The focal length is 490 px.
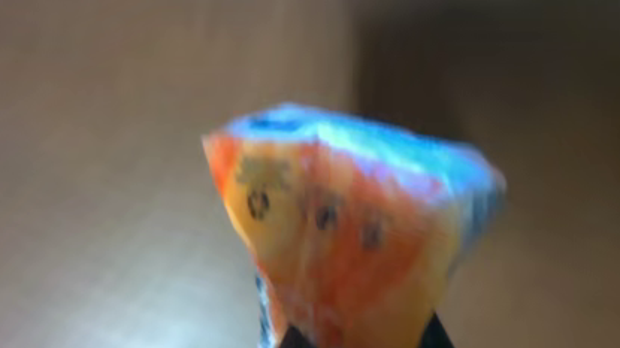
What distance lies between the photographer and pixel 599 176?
0.164 metres

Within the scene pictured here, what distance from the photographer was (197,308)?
16.8cm

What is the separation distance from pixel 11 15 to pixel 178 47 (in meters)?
0.053

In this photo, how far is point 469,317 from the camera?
0.168 meters

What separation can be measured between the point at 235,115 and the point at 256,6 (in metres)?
0.036

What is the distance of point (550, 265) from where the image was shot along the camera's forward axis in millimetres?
166

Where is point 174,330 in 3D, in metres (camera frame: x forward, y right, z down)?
(0.169, -0.046, 0.053)

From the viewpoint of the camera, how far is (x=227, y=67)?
161 mm

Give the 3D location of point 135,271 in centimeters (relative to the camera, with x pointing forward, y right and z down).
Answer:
(16.7, -5.8, 3.2)

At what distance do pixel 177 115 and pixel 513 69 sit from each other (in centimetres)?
11.4

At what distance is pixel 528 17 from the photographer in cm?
15.9

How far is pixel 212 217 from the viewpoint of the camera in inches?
6.51

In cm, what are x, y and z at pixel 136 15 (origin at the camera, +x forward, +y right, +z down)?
(16.0, -5.6, -5.1)

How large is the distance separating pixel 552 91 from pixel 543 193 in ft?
0.117

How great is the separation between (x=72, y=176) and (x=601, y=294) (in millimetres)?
187

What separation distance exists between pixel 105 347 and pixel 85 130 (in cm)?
7.3

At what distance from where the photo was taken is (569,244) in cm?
16.6

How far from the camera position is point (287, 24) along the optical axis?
0.524ft
